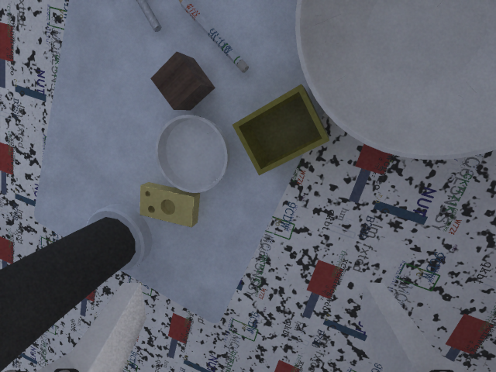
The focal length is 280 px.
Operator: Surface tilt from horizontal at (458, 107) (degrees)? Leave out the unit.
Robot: 35
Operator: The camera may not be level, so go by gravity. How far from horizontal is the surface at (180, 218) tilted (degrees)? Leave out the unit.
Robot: 0
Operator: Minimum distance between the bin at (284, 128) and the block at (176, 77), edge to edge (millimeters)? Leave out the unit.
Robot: 50
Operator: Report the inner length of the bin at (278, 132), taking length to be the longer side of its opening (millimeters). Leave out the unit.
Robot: 61
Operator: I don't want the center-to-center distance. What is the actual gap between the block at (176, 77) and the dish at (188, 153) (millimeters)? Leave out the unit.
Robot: 5
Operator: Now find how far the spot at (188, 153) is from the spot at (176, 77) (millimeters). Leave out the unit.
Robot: 87
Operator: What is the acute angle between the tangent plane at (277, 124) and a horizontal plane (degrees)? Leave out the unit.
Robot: 0
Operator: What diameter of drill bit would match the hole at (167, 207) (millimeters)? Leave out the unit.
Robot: 19
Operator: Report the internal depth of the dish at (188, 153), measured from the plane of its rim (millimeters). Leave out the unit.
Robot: 14
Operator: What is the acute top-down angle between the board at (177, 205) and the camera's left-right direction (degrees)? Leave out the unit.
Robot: 8
